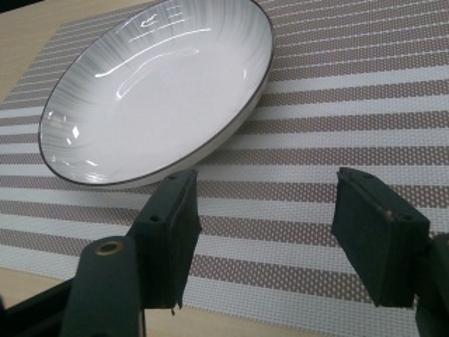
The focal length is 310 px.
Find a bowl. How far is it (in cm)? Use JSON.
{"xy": [156, 94], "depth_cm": 25.0}
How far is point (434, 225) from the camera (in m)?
0.137
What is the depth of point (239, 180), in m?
0.183
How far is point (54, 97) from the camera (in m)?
0.240
